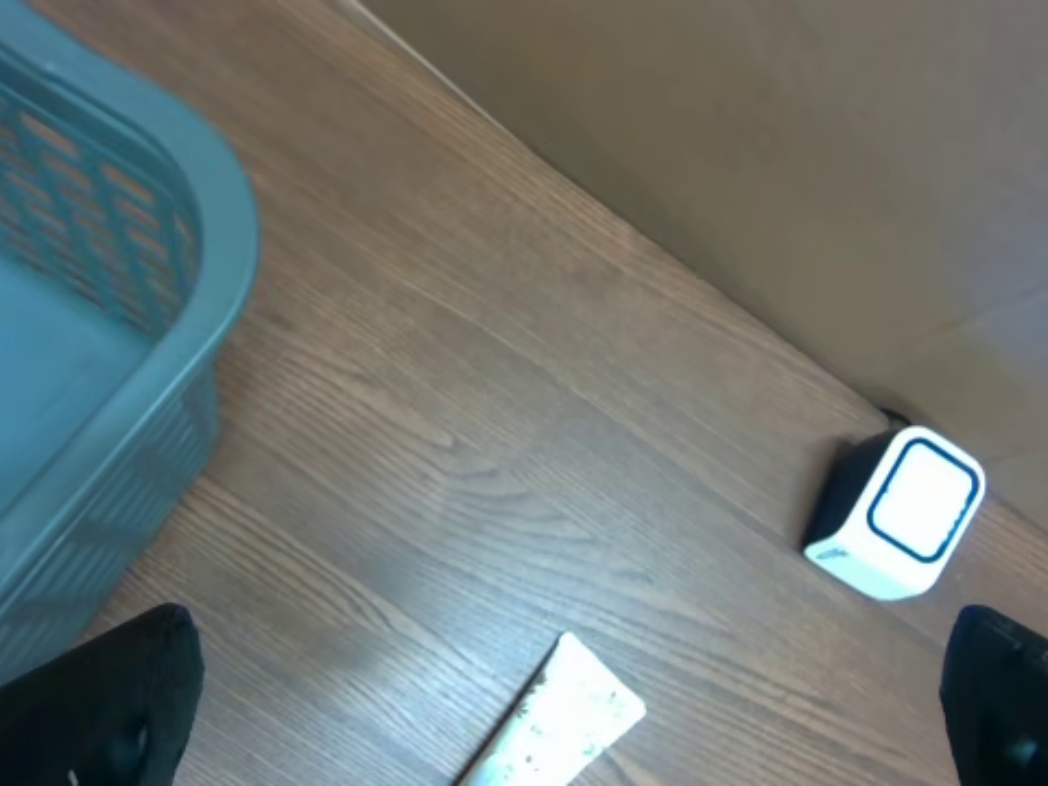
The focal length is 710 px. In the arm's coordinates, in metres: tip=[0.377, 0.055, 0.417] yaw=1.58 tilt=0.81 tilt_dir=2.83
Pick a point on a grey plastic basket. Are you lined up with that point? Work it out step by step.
Grey plastic basket: pixel (60, 208)
Spot straight below the gripper: (360, 621)
Error right in the picture ≈ -0.172 m
Error up in the picture ≈ 0.196 m
Picture right, in the arm's axes = (cos(yaw), sin(yaw)) = (cos(1.58), sin(1.58)) = (-0.009, 1.000)
Picture up, in the arm's axes = (-sin(yaw), cos(yaw)) = (-1.000, -0.009)
Move = error right * picture right + error up * picture up = -0.172 * (-0.009, 1.000) + 0.196 * (-1.000, -0.009) = (-0.194, -0.174) m
Goal = tip + move = (0.377, 0.055) + (-0.194, -0.174) = (0.183, -0.119) m
Distance to move = sqrt((-0.194)^2 + (-0.174)^2) = 0.261 m
Lined up (within 0.02 m)? 0.261 >= 0.02, so no
